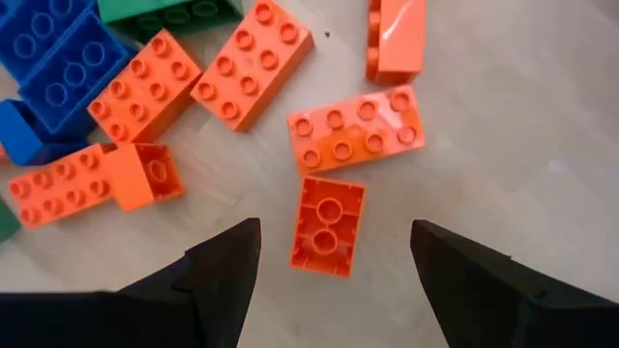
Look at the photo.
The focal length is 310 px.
Input: To guard the orange block near (142, 101) against a sideways collision with the larger blue brick near (35, 19), on which side of the orange block near (142, 101) should a bumper go, left or right?
Output: left
Input: Sweeping left in the camera image, does the gripper travel toward or away from the green block near (138, 17)?
Output: toward
